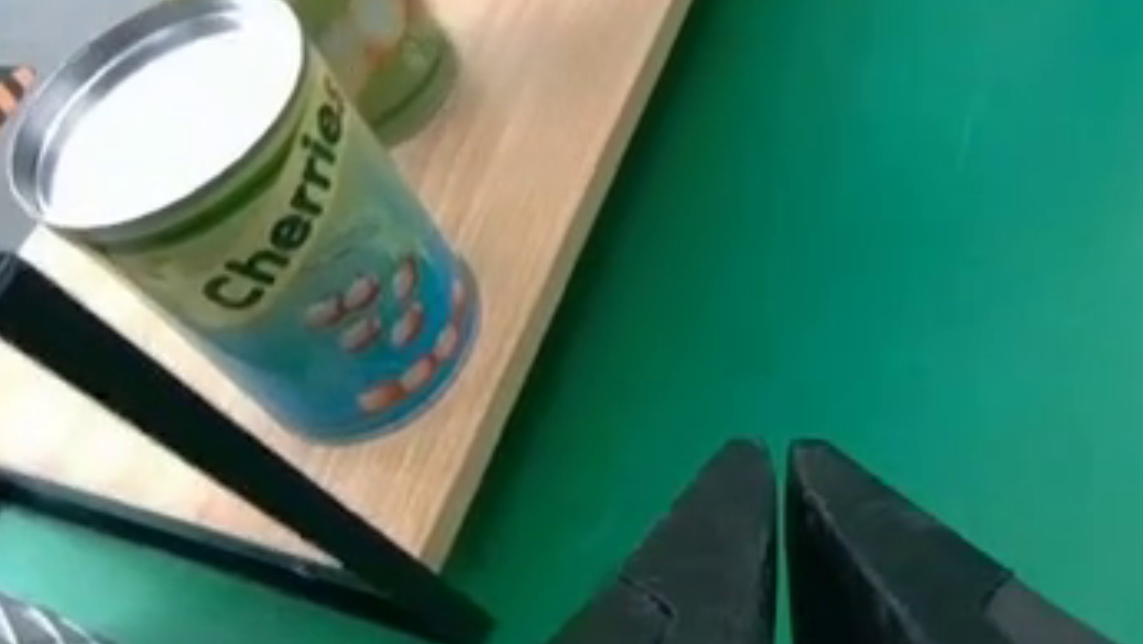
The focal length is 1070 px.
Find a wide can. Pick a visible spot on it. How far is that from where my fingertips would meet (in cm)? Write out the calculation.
Where the fingertips would meet: pixel (779, 484), depth ≈ 11.0 cm
Wide can: pixel (196, 156), depth ≈ 21.0 cm
Forward = object depth - fingertip depth = 21.0 - 11.0 = 10.0 cm
Right of the fingertips ≈ -10.5 cm
Down from the fingertips ≈ -4.7 cm
Total distance = √(forward² + right² + down²) = √(10.0² + (-10.5)² + (-4.7)²) = 15.2 cm
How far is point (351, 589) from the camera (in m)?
0.296
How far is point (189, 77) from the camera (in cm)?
22.4
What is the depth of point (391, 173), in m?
0.253
